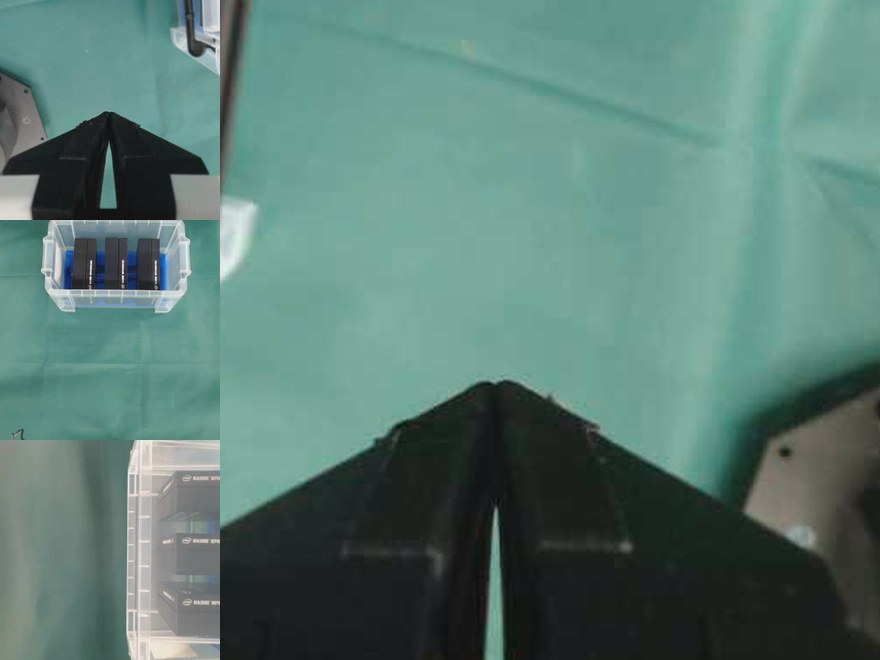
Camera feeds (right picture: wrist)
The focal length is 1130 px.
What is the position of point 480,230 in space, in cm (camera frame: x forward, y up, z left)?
(42.7, 3.8, 2.6)

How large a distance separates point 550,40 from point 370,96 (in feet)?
0.225

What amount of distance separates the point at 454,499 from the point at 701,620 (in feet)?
0.111

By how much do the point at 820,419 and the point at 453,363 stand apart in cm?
14.1

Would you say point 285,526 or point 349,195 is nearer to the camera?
point 285,526

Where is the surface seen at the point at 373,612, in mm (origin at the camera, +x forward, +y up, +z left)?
(80, -20, 13)

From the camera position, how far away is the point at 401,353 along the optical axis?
1.458 ft

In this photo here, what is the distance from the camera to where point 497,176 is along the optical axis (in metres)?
0.420

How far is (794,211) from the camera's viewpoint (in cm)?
41.2

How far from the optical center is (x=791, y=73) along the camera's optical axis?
0.398m

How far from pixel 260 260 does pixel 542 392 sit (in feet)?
0.397

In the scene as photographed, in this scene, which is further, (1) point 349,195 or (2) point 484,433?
(1) point 349,195

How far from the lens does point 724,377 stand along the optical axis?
436 mm

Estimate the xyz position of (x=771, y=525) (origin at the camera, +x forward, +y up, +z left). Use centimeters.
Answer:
(43.8, -7.6, -8.5)

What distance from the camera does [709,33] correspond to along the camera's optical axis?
39.8cm

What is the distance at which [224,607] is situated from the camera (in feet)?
0.261

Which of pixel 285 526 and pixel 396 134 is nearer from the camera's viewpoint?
pixel 285 526

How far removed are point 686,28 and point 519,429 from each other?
0.985ft

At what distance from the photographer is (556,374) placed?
0.443 meters

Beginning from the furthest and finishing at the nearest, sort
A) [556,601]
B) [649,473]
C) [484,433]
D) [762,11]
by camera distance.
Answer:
[762,11] > [484,433] > [649,473] > [556,601]

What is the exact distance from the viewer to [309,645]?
7.8 cm

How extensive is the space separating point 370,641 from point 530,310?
1.175ft

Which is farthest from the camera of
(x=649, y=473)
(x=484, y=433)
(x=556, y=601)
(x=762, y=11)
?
(x=762, y=11)
